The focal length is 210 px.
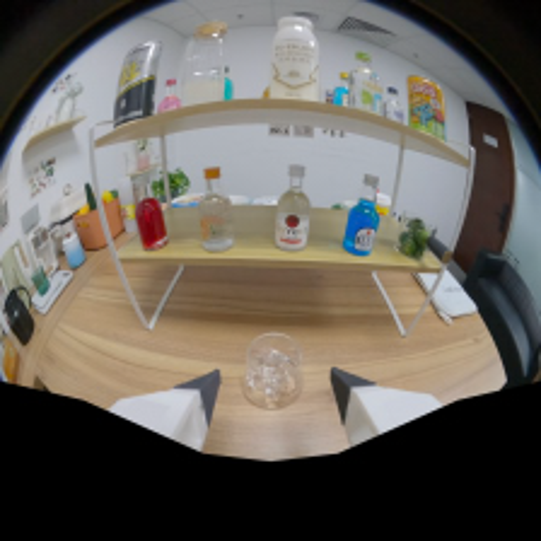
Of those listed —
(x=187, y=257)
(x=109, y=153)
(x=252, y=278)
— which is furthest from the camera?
(x=109, y=153)

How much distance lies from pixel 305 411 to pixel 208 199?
0.289 m

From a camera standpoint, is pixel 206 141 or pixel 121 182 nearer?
pixel 121 182

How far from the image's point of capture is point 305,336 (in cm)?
34.1

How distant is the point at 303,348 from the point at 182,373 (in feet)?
0.636

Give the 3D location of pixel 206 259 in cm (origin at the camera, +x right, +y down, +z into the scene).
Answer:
(-7.5, -1.4, 23.8)

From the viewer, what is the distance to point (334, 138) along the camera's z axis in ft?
5.352

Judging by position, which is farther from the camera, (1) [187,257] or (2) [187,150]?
(2) [187,150]

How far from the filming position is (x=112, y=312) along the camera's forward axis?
1.163ft

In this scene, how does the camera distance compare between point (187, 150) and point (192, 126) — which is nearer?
point (192, 126)

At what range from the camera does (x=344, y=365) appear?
0.293 metres

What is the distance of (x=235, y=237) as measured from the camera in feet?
0.913

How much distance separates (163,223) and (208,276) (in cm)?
23.6

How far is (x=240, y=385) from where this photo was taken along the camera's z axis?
0.869 feet

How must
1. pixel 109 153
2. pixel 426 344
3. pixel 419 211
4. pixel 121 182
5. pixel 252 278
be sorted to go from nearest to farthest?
1. pixel 426 344
2. pixel 252 278
3. pixel 121 182
4. pixel 109 153
5. pixel 419 211

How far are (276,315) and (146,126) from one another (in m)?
0.357

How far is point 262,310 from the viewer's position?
1.281ft

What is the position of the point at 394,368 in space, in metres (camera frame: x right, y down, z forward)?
(0.206, 0.160, 0.278)

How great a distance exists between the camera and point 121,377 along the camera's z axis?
242 millimetres

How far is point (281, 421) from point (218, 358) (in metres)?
0.136

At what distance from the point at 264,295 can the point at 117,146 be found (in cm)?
135.7

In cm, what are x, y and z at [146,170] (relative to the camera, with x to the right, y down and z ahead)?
(-85.1, -69.7, 113.2)

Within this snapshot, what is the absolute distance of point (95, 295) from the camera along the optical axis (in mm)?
389
